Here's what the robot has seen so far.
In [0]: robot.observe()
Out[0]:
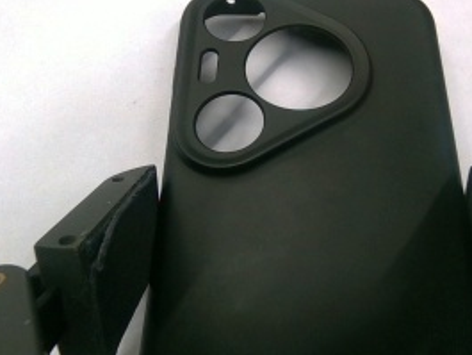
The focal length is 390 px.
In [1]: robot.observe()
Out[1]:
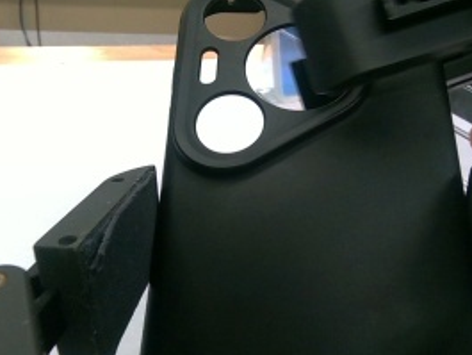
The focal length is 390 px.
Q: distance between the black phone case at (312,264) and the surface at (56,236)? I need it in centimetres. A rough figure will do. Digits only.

5

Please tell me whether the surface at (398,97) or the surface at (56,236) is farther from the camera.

surface at (398,97)

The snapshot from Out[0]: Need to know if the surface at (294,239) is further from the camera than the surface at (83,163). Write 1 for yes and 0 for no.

0

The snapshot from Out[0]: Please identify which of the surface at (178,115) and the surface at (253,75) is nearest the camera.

surface at (178,115)

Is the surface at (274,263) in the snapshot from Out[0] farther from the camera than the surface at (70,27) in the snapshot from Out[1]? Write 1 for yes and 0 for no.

0

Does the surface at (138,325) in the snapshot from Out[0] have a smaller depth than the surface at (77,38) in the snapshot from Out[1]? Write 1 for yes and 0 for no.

1

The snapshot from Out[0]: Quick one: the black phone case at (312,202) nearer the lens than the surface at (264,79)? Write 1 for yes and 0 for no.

1

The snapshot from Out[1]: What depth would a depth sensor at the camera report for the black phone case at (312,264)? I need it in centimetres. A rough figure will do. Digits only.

8

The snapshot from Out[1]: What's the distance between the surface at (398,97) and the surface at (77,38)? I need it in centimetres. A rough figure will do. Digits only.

185

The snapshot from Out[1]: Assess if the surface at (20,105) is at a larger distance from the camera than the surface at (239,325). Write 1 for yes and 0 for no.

1

